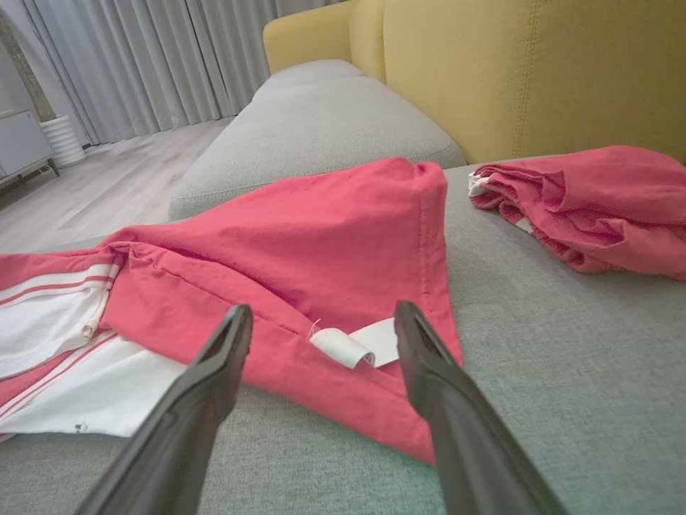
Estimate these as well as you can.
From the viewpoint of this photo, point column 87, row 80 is 127 in away.
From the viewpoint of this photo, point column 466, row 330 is 8 in away.
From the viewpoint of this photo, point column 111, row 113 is 133 in away.
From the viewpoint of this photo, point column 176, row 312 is 8 in away.
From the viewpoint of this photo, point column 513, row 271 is 9 in away.
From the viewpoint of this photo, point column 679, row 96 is 20 in away.
